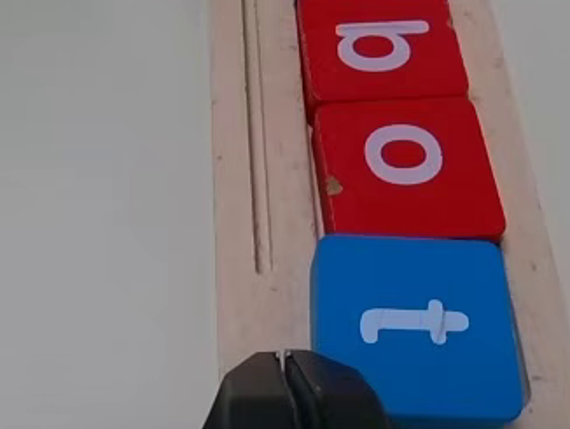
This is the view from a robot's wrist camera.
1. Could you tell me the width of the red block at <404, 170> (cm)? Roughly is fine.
about 3 cm
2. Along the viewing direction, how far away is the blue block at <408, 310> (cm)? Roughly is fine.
about 12 cm
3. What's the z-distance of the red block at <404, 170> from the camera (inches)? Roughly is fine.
about 5 in
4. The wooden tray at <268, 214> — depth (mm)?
about 145 mm
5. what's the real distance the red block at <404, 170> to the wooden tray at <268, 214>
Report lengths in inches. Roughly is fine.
about 1 in
